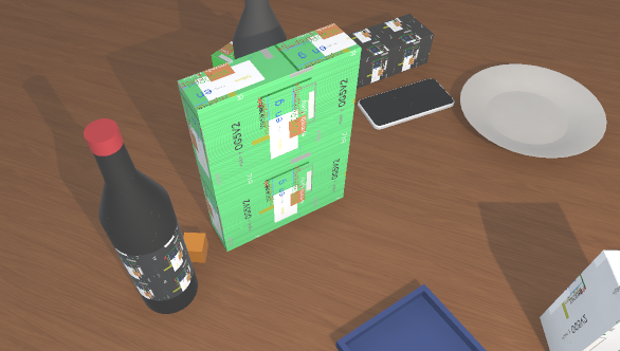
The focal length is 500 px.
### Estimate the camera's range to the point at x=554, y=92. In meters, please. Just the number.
0.901

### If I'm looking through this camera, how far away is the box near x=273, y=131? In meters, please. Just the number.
0.567

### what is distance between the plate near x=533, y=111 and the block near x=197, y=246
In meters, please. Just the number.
0.605

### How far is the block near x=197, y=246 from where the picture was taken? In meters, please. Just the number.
0.661

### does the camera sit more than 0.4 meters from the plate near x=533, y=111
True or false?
True.

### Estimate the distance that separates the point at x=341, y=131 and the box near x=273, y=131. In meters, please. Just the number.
0.108

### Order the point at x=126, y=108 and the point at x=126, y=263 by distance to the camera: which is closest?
point at x=126, y=263

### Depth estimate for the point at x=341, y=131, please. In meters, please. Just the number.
0.638

